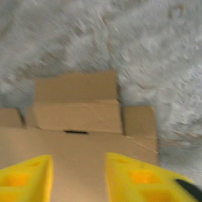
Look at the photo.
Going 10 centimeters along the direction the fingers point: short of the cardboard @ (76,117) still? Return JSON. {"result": true}
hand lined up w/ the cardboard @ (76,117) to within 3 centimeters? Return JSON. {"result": false}
